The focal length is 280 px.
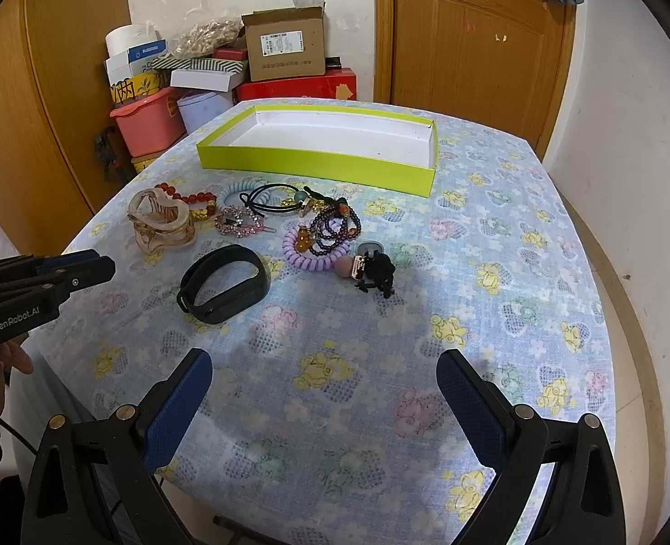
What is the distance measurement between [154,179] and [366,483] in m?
0.403

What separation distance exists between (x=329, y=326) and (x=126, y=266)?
0.199 m

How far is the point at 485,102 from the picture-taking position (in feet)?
2.933

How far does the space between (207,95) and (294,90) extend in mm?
282

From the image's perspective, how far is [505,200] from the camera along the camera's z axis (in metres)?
0.267

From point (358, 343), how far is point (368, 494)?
0.300 feet

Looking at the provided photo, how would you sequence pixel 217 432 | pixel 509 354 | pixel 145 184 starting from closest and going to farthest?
pixel 217 432 → pixel 509 354 → pixel 145 184

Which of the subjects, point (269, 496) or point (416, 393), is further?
point (416, 393)

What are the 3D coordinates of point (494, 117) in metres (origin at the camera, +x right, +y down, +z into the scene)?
(0.701, -0.674, 0.942)

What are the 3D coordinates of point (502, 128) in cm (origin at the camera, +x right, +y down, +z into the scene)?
(76.5, -64.6, 97.9)

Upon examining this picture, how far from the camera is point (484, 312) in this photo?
180 millimetres

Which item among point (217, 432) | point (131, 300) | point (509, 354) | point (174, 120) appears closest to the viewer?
point (217, 432)

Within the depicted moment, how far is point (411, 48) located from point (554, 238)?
92.8 cm

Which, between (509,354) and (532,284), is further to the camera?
(532,284)

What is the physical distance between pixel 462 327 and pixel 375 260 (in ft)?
0.250

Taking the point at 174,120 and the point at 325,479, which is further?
the point at 174,120

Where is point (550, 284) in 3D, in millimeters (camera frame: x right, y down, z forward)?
(191, 10, 194)

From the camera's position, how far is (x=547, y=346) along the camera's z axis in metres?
0.158

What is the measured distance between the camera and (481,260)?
8.29 inches

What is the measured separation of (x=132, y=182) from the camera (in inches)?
12.31

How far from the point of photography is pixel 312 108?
0.365 meters

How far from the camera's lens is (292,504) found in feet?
0.350

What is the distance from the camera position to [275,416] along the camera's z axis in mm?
139
